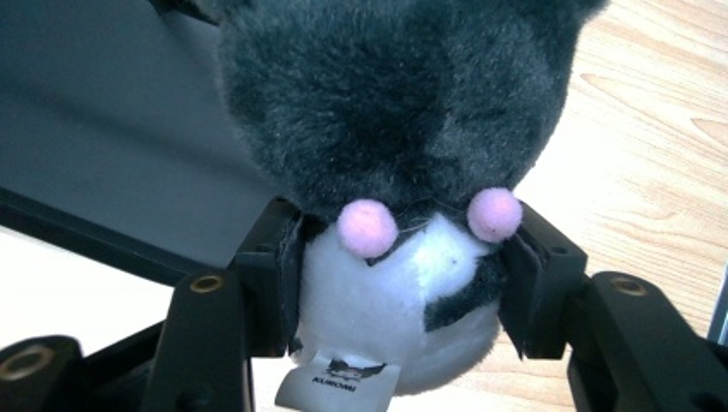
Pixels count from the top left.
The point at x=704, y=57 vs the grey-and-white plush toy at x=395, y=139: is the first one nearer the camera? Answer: No
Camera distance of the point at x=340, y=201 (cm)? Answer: I'd estimate 7.4cm.
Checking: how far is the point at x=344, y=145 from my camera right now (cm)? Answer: 6.8cm.
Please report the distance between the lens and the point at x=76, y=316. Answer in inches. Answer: Somewhere near 8.3in.
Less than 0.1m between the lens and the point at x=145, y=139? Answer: No
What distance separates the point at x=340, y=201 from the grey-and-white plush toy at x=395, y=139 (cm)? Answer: Close to 1.7cm.
